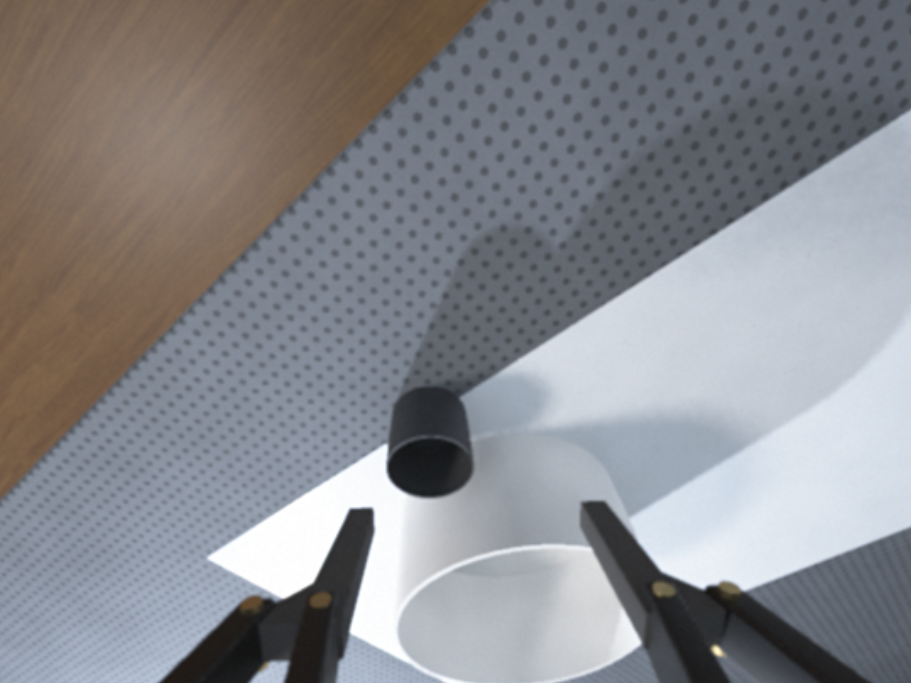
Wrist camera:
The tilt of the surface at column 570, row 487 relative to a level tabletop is 89°.
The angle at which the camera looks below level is 59°.
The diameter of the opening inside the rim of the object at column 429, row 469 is 49 mm.
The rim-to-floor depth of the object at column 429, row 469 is 44 mm.
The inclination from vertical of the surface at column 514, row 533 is 0°.
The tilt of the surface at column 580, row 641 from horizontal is 90°.
